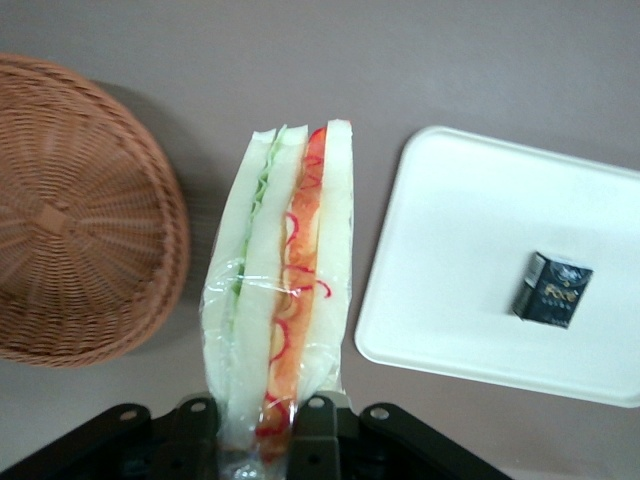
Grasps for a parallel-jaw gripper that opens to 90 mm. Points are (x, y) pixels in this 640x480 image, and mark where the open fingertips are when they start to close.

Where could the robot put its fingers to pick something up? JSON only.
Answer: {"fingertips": [[514, 318], [551, 247]]}

